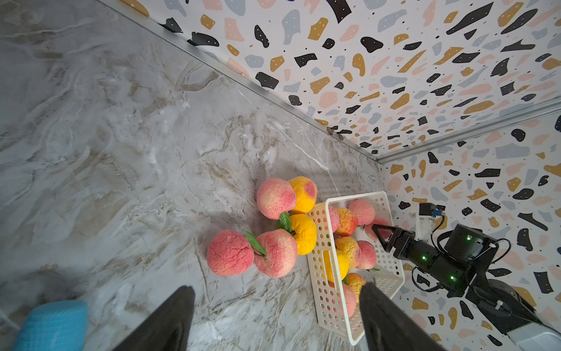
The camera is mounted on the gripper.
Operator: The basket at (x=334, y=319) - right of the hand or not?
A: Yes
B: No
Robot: A
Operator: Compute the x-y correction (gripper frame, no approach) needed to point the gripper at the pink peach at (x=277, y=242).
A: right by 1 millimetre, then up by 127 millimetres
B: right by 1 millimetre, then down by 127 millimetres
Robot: B
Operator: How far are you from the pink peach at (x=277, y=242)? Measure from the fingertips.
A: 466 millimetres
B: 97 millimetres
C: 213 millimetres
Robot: C
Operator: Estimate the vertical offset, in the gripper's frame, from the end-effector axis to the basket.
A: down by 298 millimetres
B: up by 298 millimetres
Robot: A
